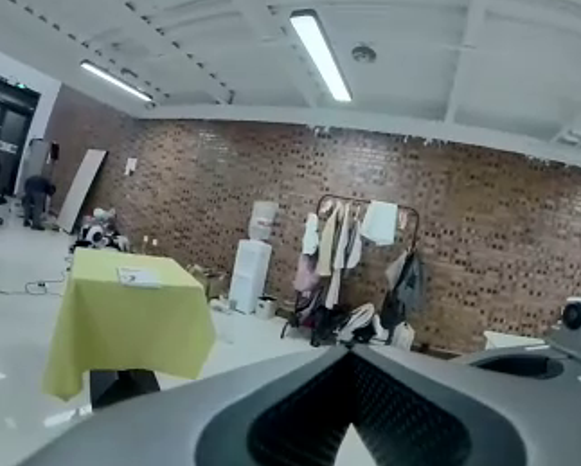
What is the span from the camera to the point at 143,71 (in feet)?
12.222

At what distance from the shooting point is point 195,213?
4.007 meters

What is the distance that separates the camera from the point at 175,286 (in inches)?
50.65

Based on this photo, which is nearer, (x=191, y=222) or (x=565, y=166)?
(x=565, y=166)

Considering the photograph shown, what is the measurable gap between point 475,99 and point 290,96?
236.5cm

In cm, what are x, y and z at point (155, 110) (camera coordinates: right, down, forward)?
(-258.0, -222.1, 466.8)

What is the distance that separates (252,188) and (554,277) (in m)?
3.836

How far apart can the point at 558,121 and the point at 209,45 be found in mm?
4147

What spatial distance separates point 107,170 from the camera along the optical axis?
16.778 feet

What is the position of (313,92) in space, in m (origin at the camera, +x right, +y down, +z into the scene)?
(0.255, -1.775, 3.170)

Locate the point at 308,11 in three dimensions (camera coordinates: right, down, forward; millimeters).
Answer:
(65, -1451, 1469)

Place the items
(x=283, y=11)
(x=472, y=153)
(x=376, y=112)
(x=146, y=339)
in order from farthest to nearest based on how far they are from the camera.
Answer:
(x=376, y=112) > (x=472, y=153) > (x=283, y=11) > (x=146, y=339)

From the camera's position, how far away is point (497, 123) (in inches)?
94.59

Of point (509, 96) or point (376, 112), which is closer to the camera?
point (509, 96)

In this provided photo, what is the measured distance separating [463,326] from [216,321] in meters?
2.632

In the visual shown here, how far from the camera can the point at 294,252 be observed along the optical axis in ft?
10.928

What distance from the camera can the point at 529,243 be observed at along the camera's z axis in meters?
2.226

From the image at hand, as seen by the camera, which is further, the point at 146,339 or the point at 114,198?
the point at 114,198

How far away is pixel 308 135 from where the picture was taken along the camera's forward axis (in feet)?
11.050

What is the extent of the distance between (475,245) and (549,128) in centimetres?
171.9

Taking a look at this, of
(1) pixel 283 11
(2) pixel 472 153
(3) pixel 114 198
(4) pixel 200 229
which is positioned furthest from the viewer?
(3) pixel 114 198

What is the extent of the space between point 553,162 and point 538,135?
1.203 ft

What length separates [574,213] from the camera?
6.564 ft
